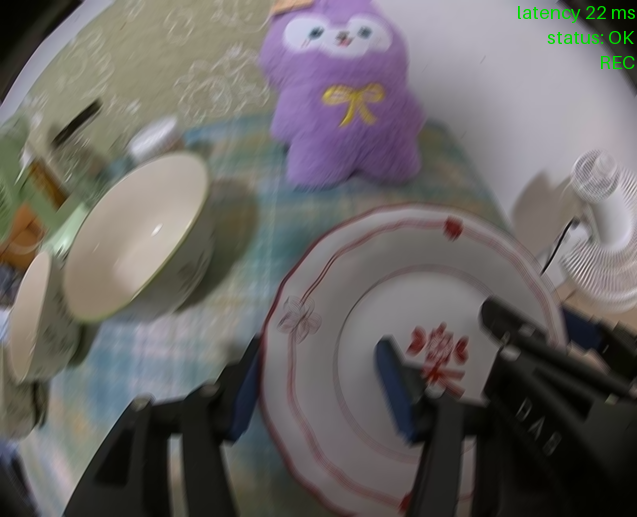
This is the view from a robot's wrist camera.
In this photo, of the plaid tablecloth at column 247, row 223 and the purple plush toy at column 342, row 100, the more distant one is the plaid tablecloth.
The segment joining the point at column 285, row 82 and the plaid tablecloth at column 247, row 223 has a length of 12.2cm.
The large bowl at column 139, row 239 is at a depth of 14.7cm.
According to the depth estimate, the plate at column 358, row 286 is 13.1cm from the camera.
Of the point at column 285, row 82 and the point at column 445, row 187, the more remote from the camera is the point at column 445, row 187.
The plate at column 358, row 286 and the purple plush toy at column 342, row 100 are 13.3cm apart.
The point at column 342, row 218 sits 17.9cm from the camera.
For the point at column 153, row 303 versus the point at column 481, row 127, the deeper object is the point at column 481, row 127.
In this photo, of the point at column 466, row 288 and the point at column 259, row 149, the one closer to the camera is the point at column 466, row 288.
